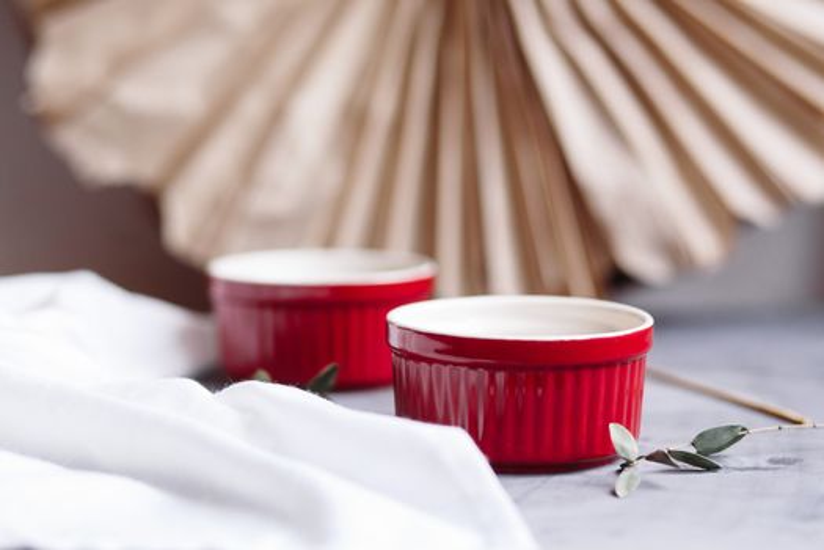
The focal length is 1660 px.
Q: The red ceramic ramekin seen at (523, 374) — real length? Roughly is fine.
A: Approx. 9 cm
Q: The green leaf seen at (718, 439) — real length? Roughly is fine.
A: Approx. 2 cm
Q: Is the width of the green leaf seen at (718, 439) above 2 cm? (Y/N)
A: N
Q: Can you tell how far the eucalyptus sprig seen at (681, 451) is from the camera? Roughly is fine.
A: Approx. 58 cm
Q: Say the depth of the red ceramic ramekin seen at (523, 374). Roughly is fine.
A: Approx. 57 cm
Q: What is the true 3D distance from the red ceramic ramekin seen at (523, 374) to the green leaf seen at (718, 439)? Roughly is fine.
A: Approx. 8 cm
